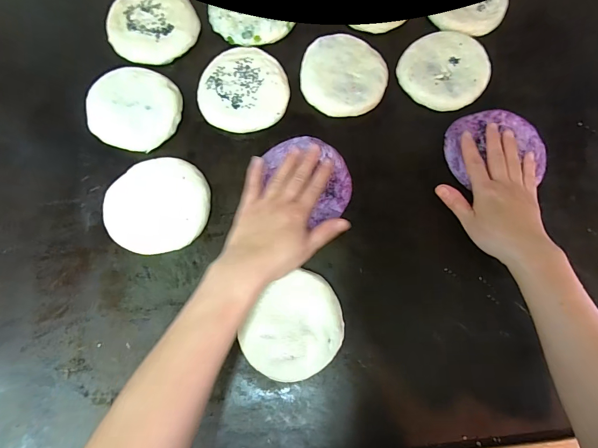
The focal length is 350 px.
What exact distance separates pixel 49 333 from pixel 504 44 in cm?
69.4

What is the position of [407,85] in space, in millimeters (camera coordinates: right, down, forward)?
(147, -186, 459)

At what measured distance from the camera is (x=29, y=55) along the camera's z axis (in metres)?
0.551

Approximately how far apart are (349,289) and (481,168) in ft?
0.693

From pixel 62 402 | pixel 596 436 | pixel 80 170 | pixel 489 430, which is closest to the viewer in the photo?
pixel 596 436

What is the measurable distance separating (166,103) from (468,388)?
49.6 centimetres

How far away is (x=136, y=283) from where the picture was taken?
0.426 meters

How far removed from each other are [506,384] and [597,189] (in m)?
0.273

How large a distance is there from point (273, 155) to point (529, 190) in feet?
1.006

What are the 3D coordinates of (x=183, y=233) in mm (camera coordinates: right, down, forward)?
(-132, 11, 423)

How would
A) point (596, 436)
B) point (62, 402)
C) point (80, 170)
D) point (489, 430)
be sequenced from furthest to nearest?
point (80, 170), point (62, 402), point (489, 430), point (596, 436)

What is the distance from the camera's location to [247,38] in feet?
1.615

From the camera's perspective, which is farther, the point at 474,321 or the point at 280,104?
the point at 280,104

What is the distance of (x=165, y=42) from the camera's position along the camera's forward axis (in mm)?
494

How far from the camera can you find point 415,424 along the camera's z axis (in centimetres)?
36.2

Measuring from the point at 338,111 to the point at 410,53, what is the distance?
131 mm

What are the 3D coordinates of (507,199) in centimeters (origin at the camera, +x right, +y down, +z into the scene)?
(23.2, -2.8, 36.9)

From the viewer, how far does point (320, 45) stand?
0.474 m

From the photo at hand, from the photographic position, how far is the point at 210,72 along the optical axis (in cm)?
47.3

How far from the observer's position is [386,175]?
438mm

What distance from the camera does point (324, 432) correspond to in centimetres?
36.8

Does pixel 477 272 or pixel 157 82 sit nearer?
pixel 477 272

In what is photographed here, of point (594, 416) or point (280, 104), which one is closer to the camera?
point (594, 416)
